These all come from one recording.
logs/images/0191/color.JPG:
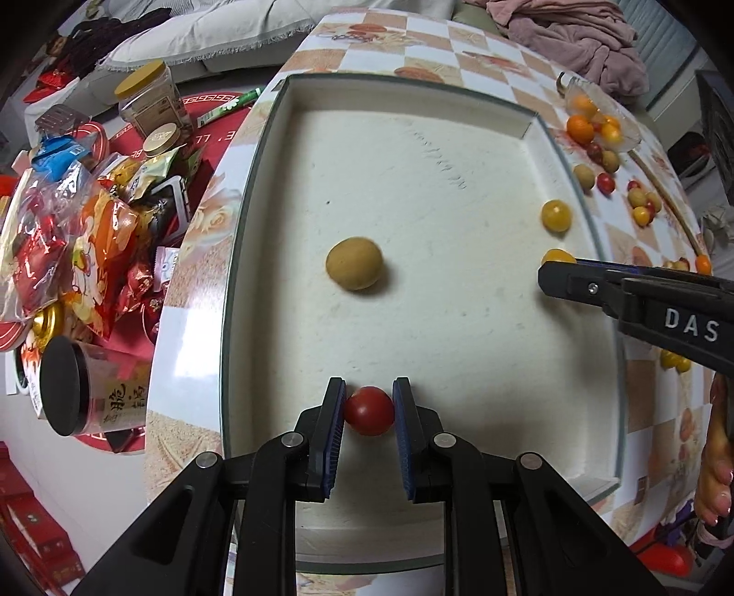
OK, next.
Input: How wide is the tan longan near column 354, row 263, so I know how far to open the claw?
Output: 0.026 m
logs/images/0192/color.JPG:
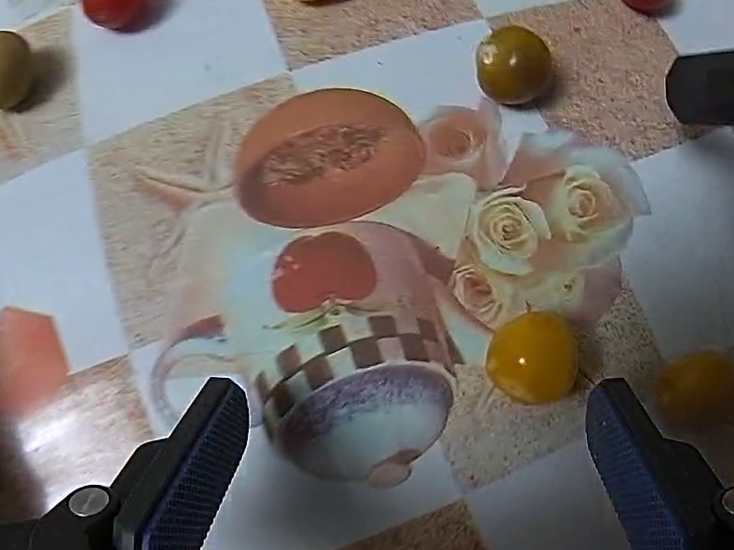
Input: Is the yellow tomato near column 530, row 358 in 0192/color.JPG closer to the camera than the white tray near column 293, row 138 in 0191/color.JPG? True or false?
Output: true
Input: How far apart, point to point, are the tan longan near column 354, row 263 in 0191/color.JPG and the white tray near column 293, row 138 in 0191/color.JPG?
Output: 0.120 m
